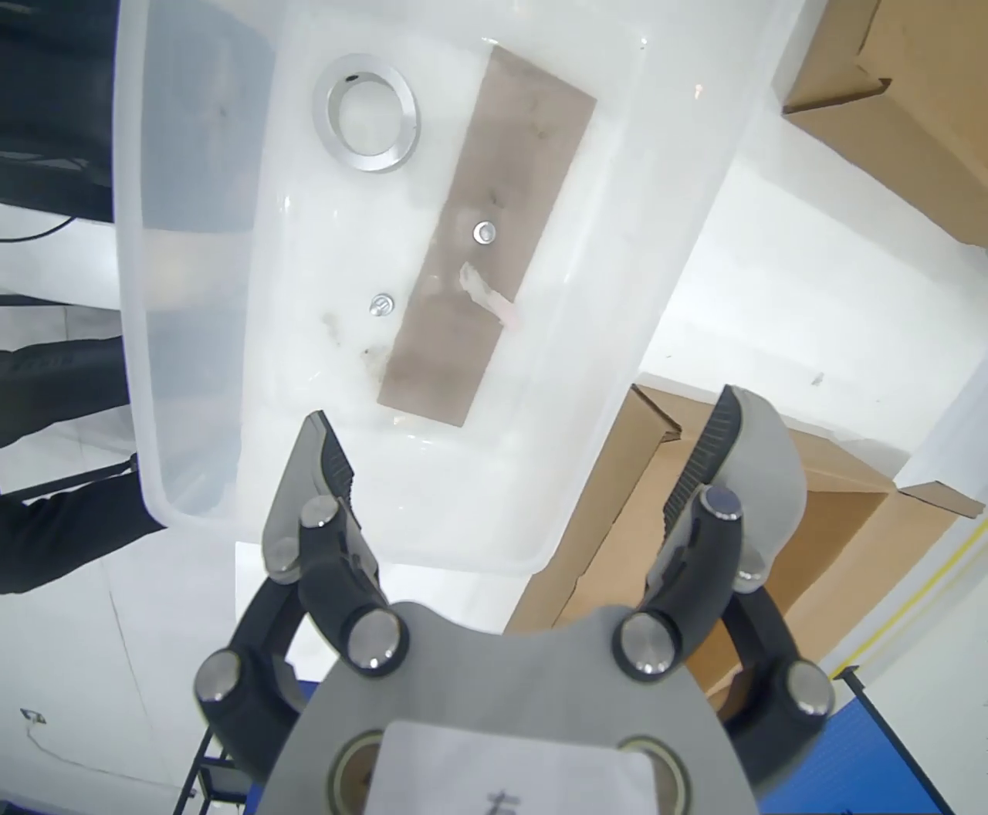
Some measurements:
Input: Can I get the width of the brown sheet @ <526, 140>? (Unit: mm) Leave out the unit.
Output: 59
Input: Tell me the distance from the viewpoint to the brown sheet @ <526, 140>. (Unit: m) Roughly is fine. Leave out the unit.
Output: 0.20
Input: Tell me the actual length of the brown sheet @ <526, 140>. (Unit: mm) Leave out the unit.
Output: 216
